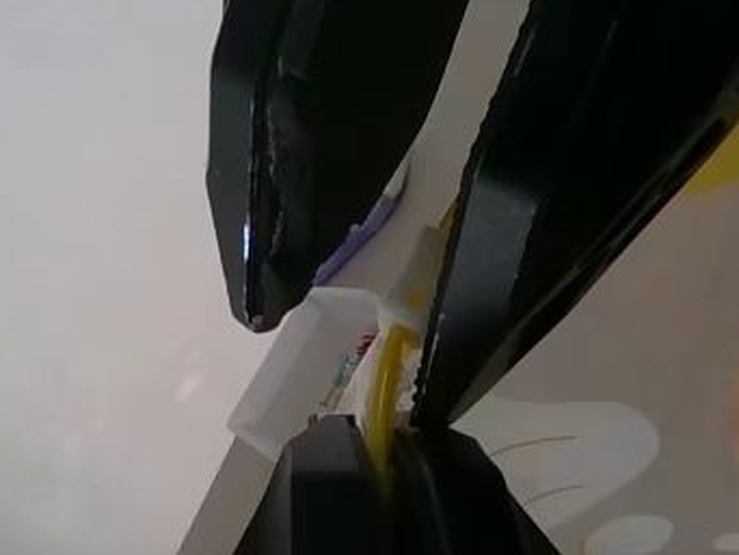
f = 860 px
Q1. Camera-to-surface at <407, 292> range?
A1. It's 89 millimetres away.

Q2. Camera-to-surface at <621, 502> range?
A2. It's 280 millimetres away.

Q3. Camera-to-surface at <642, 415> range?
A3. It's 296 millimetres away.

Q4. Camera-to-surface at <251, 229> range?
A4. It's 95 millimetres away.

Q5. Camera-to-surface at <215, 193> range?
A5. It's 96 millimetres away.

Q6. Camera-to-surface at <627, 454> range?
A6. It's 291 millimetres away.

